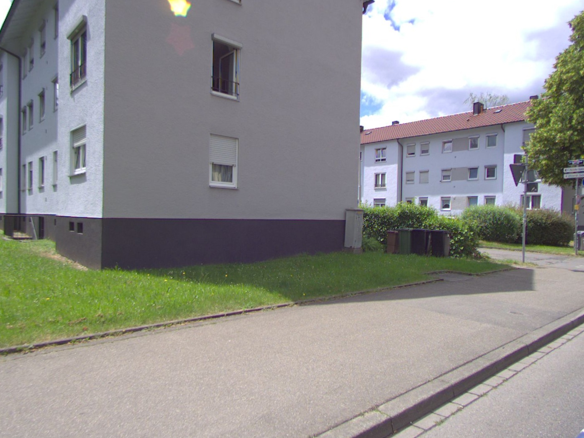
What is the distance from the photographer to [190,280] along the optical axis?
26.0ft

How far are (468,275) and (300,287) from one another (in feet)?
17.9

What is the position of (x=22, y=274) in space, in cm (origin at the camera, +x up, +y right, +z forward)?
(-103, -515, 758)

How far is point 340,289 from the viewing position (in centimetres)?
759

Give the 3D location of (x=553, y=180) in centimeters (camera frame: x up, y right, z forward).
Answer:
(261, 1830, 3067)

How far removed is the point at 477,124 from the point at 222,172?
31667 mm

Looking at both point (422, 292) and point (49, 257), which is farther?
point (49, 257)

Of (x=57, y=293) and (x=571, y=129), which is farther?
(x=571, y=129)

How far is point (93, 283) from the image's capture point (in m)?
6.88

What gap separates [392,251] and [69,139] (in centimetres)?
1105

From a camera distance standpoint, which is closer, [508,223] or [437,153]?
[508,223]

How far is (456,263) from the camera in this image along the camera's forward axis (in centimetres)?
1206

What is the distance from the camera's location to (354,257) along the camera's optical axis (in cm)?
1309

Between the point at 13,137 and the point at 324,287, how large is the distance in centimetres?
1955

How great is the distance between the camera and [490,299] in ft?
25.0

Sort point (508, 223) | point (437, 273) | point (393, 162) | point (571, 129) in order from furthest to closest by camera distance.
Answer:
point (393, 162), point (571, 129), point (508, 223), point (437, 273)

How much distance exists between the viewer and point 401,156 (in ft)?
143

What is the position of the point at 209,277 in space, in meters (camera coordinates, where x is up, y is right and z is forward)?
(-1.18, -1.73, 8.59)

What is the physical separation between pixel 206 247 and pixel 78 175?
3888 mm

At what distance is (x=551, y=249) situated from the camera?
20.2 meters

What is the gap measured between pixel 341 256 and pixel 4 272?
358 inches

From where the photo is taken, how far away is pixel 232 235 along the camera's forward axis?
11.8 metres

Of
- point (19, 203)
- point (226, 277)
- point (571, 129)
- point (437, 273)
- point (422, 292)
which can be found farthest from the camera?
point (571, 129)
